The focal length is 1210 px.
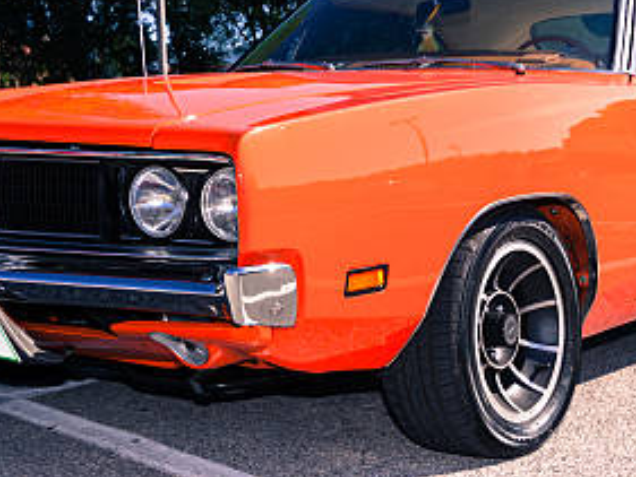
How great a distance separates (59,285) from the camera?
2.87 meters

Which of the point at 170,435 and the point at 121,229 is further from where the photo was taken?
the point at 170,435

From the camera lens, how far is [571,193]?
3.57 m

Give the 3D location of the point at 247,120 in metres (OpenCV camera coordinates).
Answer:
(-0.16, -0.27, 2.80)

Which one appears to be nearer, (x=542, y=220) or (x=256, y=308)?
(x=256, y=308)

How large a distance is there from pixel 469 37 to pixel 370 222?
1622mm

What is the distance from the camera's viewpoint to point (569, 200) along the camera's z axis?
3.57 meters

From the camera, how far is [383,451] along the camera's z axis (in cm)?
364

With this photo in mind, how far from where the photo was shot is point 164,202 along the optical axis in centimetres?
286

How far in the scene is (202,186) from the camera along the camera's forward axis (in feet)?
9.28

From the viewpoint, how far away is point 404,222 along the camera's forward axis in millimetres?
2983

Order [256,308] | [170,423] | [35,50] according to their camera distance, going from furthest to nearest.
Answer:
[35,50]
[170,423]
[256,308]

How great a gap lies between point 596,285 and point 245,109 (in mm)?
1361

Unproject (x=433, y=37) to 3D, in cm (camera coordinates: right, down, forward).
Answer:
(42, -73, 436)

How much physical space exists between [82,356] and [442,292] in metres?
0.95

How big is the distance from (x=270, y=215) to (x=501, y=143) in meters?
0.89

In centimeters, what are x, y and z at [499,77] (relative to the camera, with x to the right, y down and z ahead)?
(56, -50, 376)

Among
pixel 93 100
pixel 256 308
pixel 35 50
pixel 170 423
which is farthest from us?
pixel 35 50

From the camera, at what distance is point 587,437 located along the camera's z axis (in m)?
3.75

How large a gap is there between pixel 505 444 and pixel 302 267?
1.02m

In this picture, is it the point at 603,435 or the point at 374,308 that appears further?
the point at 603,435

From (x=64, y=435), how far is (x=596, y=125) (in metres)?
1.92

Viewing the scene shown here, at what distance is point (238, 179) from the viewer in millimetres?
2658
